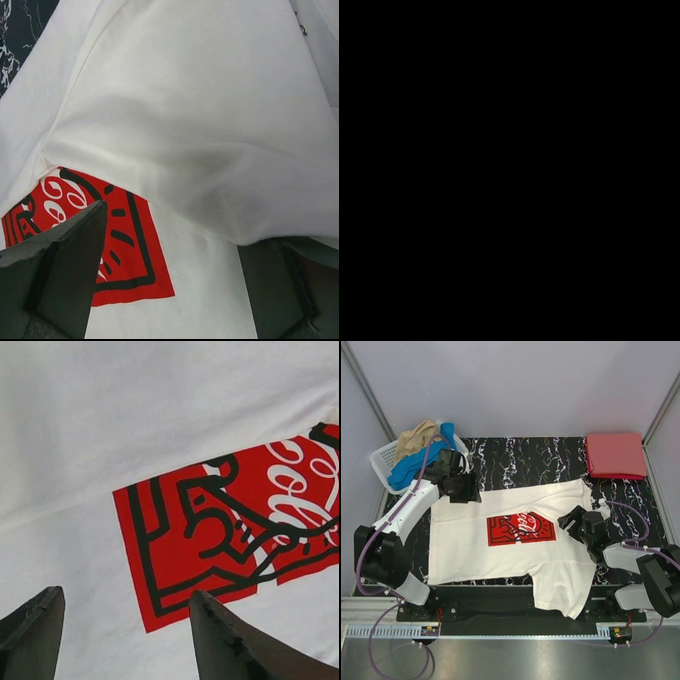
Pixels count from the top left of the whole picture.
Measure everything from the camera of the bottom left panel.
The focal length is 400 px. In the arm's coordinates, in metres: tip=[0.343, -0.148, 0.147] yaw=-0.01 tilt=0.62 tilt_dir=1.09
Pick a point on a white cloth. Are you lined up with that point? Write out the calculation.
White cloth: pixel (8, 449)
Where the gripper would land if lowered vertically: (67, 514)
Error right in the image ≈ -0.035 m
Error up in the image ≈ 0.044 m
Image right, in the arm's axes = (cos(yaw), sin(yaw)) = (cos(-0.01), sin(-0.01)) = (1.000, -0.010)
Image up, in the arm's axes = (-sin(yaw), cos(yaw)) = (0.010, 1.000)
Move = error right × image right + error up × image up = -0.035 × (1.000, -0.010) + 0.044 × (0.010, 1.000) = (-0.035, 0.044) m
New position = tip + move = (0.343, -0.148) + (-0.035, 0.044) = (0.308, -0.104) m
Distance to move = √((-0.035)² + 0.044²) = 0.056 m
Lined up (within 0.02 m)? 0.056 ≥ 0.02, so no
